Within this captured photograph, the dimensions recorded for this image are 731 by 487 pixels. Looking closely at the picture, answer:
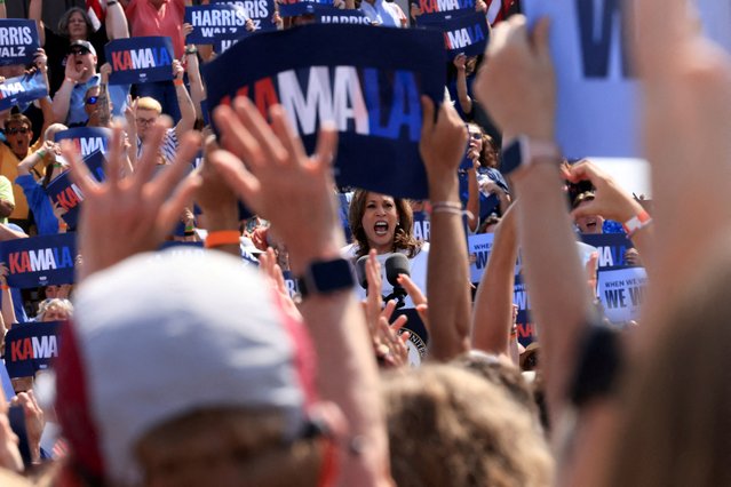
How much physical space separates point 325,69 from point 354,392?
11.6 feet

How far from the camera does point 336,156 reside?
7.24 metres

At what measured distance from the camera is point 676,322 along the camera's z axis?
8.26ft

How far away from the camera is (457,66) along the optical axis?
24062mm

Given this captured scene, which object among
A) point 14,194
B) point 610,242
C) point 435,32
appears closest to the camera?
point 435,32

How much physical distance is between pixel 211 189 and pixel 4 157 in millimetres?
14730

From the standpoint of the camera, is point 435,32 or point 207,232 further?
point 435,32

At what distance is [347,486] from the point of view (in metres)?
3.35

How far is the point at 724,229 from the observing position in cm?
266

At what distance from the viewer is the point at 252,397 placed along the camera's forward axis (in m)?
2.76

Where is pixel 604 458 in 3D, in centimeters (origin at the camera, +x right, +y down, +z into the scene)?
(24, 21, 272)

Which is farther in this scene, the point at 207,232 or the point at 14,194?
the point at 14,194

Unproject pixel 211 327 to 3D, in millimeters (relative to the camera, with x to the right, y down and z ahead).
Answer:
(-154, 84, 2748)

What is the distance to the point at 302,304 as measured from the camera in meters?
4.23

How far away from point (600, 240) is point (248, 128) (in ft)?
37.3

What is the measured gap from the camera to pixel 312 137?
7.00 meters

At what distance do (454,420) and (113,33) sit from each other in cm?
2079

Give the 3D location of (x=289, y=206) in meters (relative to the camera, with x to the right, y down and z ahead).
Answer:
(-0.10, -0.05, 3.60)

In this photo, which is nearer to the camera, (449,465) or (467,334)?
(449,465)

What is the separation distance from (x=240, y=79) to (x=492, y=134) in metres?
19.8

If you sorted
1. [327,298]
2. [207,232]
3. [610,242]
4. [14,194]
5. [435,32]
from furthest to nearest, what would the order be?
[14,194] → [610,242] → [435,32] → [207,232] → [327,298]

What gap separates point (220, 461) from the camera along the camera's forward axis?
276cm

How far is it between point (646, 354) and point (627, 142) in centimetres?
292
